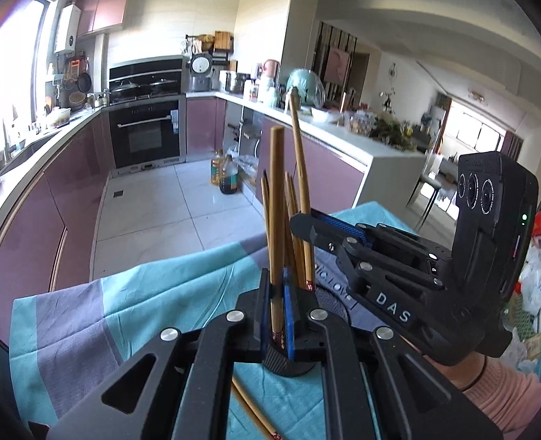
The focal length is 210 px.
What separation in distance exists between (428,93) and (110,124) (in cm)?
680.9

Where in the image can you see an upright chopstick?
(275, 216)

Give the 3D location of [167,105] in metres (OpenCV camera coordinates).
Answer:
(-1.033, -1.129, 1.735)

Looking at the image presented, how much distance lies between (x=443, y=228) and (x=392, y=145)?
100.18 inches

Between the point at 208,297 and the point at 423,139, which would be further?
the point at 423,139

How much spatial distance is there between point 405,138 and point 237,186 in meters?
1.419

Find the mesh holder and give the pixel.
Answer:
(291, 364)

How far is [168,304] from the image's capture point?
260mm

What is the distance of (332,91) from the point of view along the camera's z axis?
3.192 metres

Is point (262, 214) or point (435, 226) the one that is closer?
point (262, 214)

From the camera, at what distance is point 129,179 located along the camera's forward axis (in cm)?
184.2

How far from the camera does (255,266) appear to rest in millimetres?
346

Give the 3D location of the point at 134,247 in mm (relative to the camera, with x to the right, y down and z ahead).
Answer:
(-910, 185, 1222)

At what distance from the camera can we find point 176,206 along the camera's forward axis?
1.610 metres

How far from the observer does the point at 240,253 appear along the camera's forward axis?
1.175 feet

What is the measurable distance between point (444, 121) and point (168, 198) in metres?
6.314

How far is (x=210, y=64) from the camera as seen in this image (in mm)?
1912

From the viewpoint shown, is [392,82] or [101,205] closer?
[101,205]

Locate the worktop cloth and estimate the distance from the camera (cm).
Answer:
[134, 306], 24.0 cm

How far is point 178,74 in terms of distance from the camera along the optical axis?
1.831m
